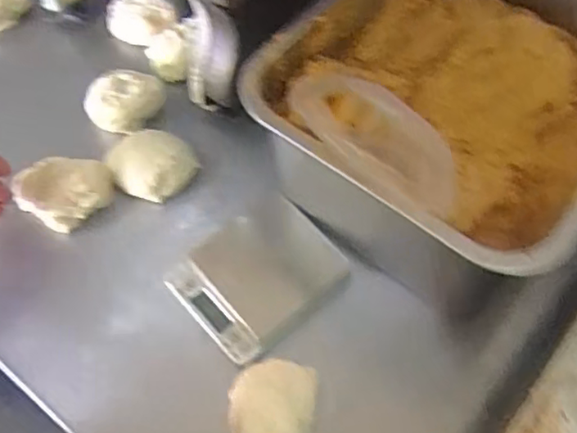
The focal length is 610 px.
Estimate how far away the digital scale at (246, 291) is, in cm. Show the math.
Edge pixels: (200, 327), (317, 227)
Real size: about 13.1 cm
Size in the image = sqrt((317 - 200)^2 + (327 - 227)^2) = 154 px
Depth = focal length * real size / size in the image = 610 * 13.1 / 154 = 51.9 cm
